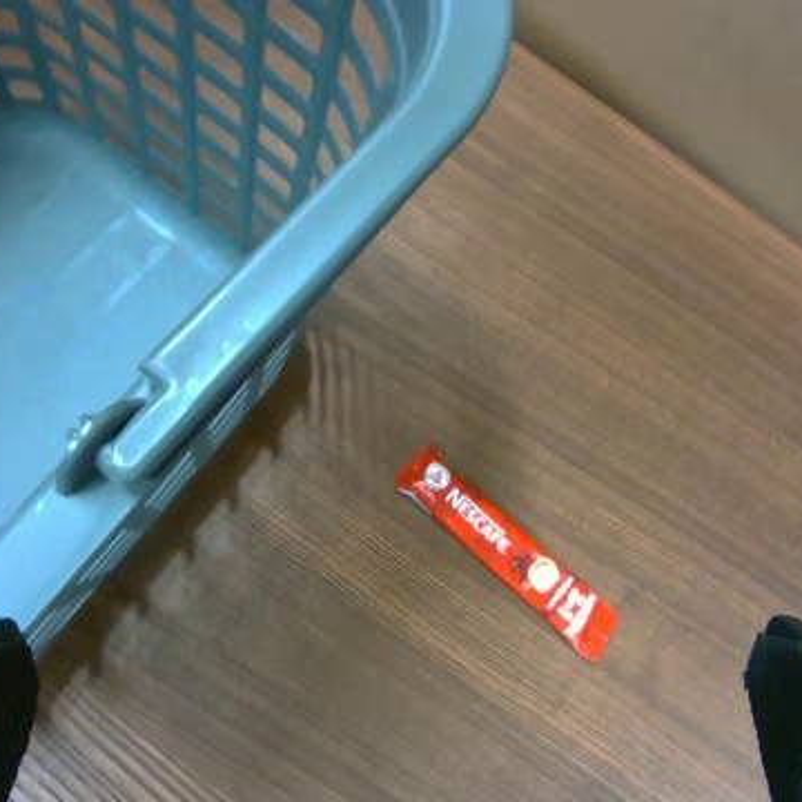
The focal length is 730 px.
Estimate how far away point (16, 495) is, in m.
0.37
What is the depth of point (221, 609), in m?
0.40
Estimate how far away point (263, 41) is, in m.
0.27
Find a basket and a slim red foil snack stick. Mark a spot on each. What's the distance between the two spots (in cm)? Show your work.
Basket: at (34, 199), depth: about 40.5 cm
Slim red foil snack stick: at (580, 613), depth: about 41.9 cm
Difference in the image plane: about 39.0 cm
Depth difference = 41.9 - 40.5 = 1.4 cm
Straight-line distance = sqrt(difference in the image plane^2 + depth difference^2) = sqrt(39.0^2 + 1.4^2) = 39.0 cm
